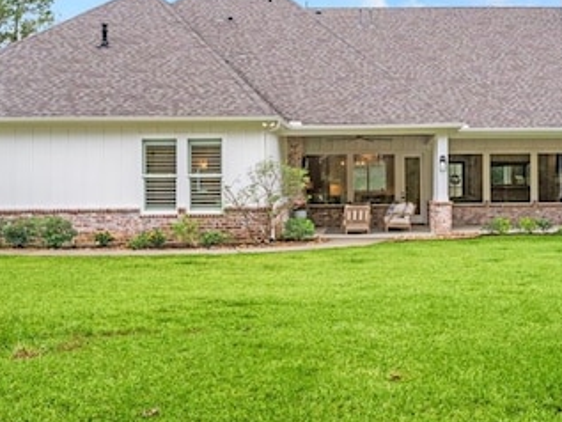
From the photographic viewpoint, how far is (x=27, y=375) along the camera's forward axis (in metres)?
5.37

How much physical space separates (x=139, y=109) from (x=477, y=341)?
1128cm

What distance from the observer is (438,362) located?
16.7 feet

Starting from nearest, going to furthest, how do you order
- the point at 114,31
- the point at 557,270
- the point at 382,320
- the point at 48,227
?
the point at 382,320, the point at 557,270, the point at 48,227, the point at 114,31

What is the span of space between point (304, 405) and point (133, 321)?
10.2 feet

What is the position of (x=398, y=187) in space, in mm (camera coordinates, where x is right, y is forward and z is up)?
(3468, 19227, 707)

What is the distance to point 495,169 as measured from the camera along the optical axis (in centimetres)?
1911

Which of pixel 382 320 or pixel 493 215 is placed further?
pixel 493 215

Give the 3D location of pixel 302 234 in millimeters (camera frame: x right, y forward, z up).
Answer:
(521, 15147, -539)

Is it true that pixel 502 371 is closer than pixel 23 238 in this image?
Yes

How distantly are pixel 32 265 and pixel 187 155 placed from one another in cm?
446

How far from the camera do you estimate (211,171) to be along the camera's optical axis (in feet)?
50.9

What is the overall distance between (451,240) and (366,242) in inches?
76.3

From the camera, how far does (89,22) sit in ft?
60.2

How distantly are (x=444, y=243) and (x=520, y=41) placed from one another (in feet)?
32.6

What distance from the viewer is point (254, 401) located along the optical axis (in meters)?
4.48

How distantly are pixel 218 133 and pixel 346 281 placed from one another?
23.1 feet

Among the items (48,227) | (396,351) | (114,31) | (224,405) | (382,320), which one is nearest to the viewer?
(224,405)

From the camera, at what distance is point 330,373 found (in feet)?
16.4

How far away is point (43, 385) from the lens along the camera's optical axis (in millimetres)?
5101

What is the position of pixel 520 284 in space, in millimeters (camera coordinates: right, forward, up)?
(3155, 8376, -978)

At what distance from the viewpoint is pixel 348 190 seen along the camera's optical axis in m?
19.3

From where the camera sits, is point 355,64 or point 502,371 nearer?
point 502,371
